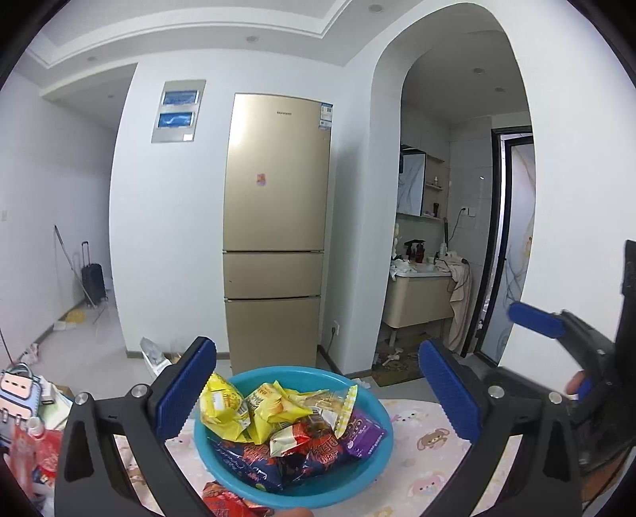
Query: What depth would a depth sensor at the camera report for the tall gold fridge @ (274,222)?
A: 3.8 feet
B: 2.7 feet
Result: A
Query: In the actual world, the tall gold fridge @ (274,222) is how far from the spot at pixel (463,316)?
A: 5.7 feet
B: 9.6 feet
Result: A
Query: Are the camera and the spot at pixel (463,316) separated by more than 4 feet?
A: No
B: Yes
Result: B
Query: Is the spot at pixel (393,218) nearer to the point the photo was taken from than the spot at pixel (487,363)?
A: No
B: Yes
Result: B
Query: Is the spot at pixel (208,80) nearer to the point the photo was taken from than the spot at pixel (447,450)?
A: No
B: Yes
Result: A
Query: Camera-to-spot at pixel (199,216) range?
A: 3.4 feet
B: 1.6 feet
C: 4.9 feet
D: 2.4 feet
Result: C
